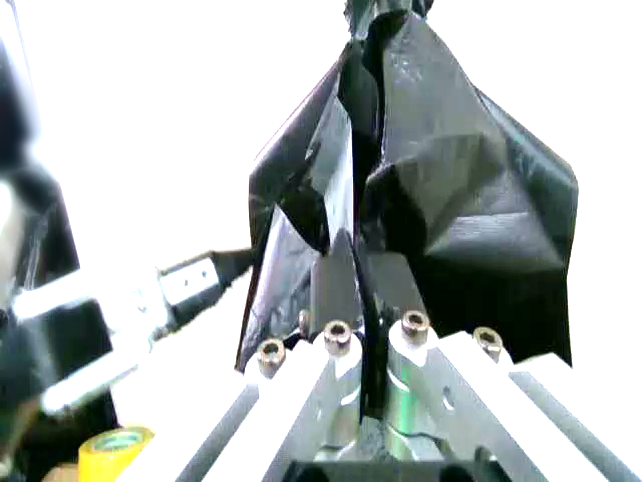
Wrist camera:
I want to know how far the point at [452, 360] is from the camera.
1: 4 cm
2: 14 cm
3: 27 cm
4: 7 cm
4
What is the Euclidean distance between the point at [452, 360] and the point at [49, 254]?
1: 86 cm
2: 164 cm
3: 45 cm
1
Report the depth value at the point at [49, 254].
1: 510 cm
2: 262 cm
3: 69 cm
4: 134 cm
3
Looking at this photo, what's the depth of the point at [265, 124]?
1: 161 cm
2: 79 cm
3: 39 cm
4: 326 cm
3
